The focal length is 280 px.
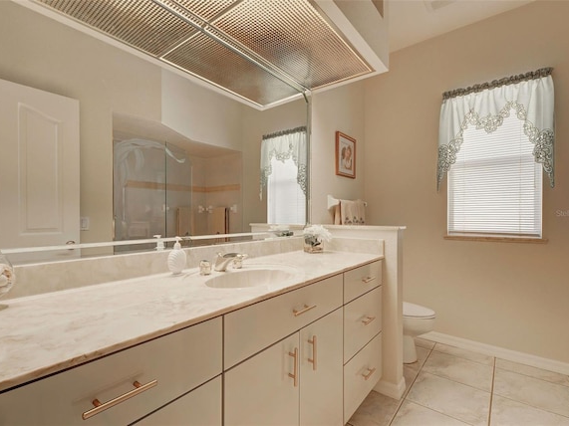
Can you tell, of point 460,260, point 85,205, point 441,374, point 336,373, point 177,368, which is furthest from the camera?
point 460,260

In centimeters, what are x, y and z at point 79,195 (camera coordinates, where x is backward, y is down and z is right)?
(-91, -6, -70)

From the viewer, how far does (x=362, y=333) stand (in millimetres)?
1515

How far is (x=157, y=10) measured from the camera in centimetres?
114

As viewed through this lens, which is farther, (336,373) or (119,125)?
(336,373)

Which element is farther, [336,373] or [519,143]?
[519,143]

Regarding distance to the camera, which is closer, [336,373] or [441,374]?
[336,373]

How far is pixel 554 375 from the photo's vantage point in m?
2.00

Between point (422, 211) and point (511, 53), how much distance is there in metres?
1.37

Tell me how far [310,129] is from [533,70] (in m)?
1.70

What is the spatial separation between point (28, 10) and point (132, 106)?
0.37 metres

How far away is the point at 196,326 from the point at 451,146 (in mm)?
2521

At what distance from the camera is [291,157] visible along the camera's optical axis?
1.92 m

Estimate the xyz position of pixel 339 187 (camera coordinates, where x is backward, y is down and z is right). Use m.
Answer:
(-2.47, -0.22, 0.48)

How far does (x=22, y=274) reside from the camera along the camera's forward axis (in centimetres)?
79

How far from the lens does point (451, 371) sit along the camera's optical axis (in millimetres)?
2033

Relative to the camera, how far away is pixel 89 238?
3.09 feet

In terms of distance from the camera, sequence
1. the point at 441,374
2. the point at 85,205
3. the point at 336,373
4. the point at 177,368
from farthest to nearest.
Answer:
the point at 441,374 > the point at 336,373 > the point at 85,205 > the point at 177,368

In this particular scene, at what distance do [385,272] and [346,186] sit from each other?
1026mm

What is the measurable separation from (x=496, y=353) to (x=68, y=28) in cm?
326

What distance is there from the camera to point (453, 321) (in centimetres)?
244

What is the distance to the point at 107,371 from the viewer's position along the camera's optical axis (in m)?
0.53

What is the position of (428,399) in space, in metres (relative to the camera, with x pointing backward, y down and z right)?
(-1.72, 1.13, 0.87)
